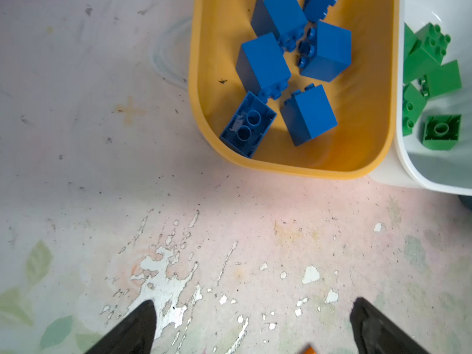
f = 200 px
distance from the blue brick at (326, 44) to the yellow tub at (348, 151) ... 4 in.
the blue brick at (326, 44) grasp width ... 2 in.
